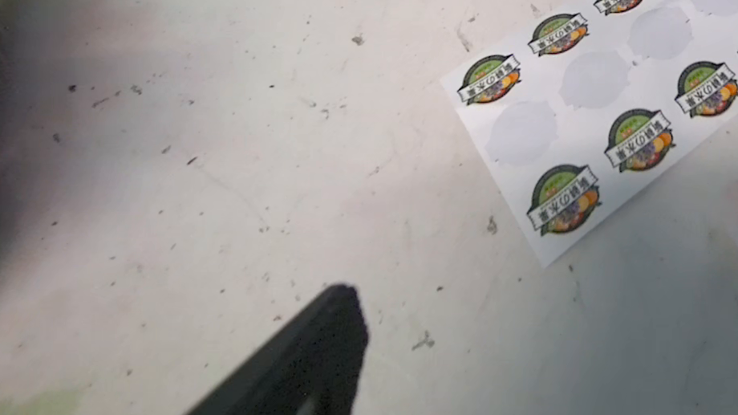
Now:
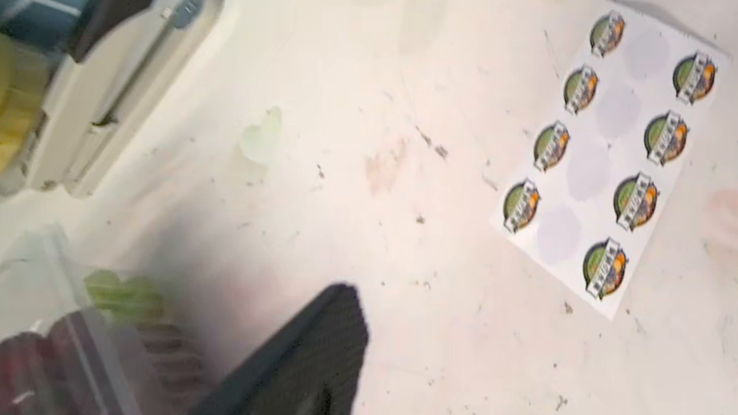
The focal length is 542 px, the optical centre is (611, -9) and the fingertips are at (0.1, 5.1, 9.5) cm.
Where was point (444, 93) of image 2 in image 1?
out of view
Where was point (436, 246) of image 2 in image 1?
[361, 77]
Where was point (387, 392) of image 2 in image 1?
[199, 213]
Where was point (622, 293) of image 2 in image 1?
[574, 241]
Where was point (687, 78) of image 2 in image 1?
out of view
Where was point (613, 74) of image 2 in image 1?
out of view
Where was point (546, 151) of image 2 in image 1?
[550, 37]
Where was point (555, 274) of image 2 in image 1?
[496, 176]
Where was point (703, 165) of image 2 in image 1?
out of view
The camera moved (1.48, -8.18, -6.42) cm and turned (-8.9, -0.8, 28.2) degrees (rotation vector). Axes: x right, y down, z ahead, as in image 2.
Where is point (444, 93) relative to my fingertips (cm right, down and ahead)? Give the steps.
Match in image 1: out of view, so can't triangulate
Depth by eye ≈ 31.2 cm
Right of the camera ≈ -9.7 cm
Down from the camera ≈ 5.5 cm
Offset = (right, down, depth) − fingertips = (-9.7, 5.5, 31.2) − (0.1, 5.1, 9.5) = (-9.8, 0.4, 21.7) cm
If I closed now, would that point be between the fingertips? no
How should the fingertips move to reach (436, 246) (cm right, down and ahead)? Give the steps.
Match in image 1: (361, 77)
Lens distortion: small, but non-square pixels can throw off triangulation
Depth by eye ≈ 27.6 cm
Right of the camera ≈ -8.9 cm
Down from the camera ≈ 12.1 cm
Offset = (right, down, depth) − fingertips = (-8.9, 12.1, 27.6) − (0.1, 5.1, 9.5) = (-9.0, 7.0, 18.1) cm
If I closed now, would that point be between the fingertips? no
